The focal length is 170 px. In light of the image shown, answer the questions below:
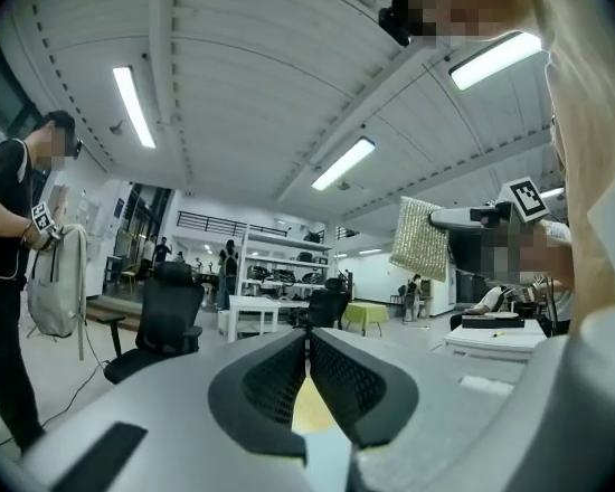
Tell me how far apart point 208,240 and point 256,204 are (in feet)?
9.35

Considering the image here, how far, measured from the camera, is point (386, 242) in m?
5.28

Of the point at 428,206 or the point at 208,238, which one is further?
the point at 208,238

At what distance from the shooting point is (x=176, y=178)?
2.88m

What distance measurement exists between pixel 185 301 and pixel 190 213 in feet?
17.29

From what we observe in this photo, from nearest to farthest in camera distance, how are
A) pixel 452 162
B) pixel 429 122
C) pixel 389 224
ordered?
pixel 429 122
pixel 452 162
pixel 389 224

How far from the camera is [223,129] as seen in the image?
1913 millimetres

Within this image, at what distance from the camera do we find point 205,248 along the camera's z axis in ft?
18.86

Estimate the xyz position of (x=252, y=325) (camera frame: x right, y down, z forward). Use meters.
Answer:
(-1.034, 1.497, 2.912)

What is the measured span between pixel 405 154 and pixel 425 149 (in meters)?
0.31

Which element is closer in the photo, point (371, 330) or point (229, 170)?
point (229, 170)

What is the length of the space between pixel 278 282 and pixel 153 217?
5.62 metres

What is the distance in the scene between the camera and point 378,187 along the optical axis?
3143 millimetres

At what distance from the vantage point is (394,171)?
259.5 centimetres

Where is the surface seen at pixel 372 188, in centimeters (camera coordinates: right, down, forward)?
(133.3, -117.7, 320.2)

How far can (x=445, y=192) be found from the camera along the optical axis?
2.88 metres

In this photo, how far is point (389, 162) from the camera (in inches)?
94.68

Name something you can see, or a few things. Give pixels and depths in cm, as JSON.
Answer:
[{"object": "cloth", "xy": [423, 237], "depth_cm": 23.8}]
